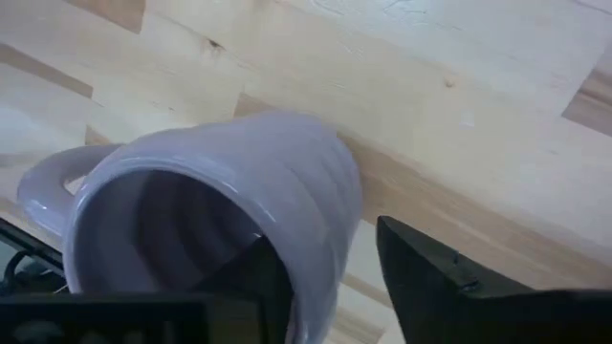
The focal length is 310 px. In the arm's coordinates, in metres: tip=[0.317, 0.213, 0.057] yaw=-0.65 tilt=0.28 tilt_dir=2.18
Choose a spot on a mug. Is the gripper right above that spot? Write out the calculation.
Mug: pixel (132, 215)
Spot straight below the gripper: (337, 226)
Offset right in the image ~ -0.071 m
Offset up in the image ~ 0.003 m
Image right, in the arm's axes = (cos(yaw), sin(yaw)) = (cos(-0.65), sin(-0.65)) = (0.796, -0.605)
Image up, in the arm's axes = (-sin(yaw), cos(yaw)) = (0.605, 0.796)
Move = offset right * image right + offset up * image up = -0.071 * (0.796, -0.605) + 0.003 * (0.605, 0.796) = (-0.055, 0.045) m
New position = tip + move = (0.317, 0.213) + (-0.055, 0.045) = (0.262, 0.258) m
Distance to move = sqrt((-0.055)**2 + 0.045**2) = 0.071 m
Lined up (within 0.02 m)? 0.071 >= 0.02, so no
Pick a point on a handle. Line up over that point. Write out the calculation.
Handle: pixel (45, 197)
Spot straight below the gripper: (337, 226)
Offset right in the image ~ -0.097 m
Offset up in the image ~ 0.010 m
Image right, in the arm's axes = (cos(yaw), sin(yaw)) = (cos(-0.65), sin(-0.65)) = (0.796, -0.605)
Image up, in the arm's axes = (-sin(yaw), cos(yaw)) = (0.605, 0.796)
Move = offset right * image right + offset up * image up = -0.097 * (0.796, -0.605) + 0.010 * (0.605, 0.796) = (-0.071, 0.067) m
New position = tip + move = (0.317, 0.213) + (-0.071, 0.067) = (0.246, 0.280) m
Distance to move = sqrt((-0.071)**2 + 0.067**2) = 0.098 m
Lined up already (within 0.02 m)? 0.098 >= 0.02, so no
